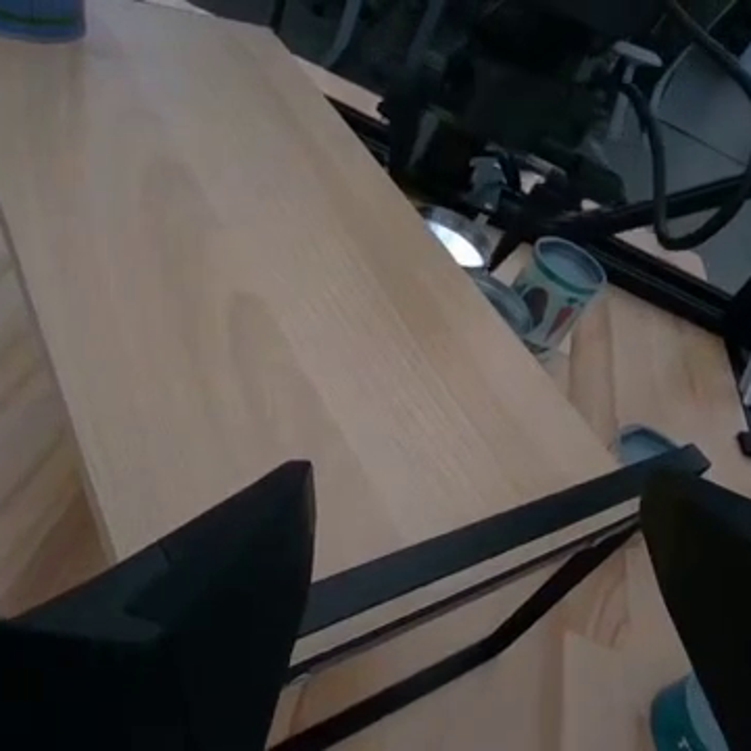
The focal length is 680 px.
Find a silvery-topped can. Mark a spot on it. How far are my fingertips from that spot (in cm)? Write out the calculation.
Where the fingertips would meet: pixel (490, 501), depth ≈ 11.0 cm
Silvery-topped can: pixel (560, 282), depth ≈ 52.2 cm
Ahead = object depth - fingertip depth = 52.2 - 11.0 = 41.2 cm
Right of the fingertips ≈ 9.2 cm
Down from the fingertips ≈ -9.6 cm
Total distance = √(ahead² + right² + down²) = √(41.2² + 9.2² + (-9.6)²) = 43.3 cm
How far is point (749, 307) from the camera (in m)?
0.733
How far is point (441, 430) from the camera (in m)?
0.251
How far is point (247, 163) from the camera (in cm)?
32.6
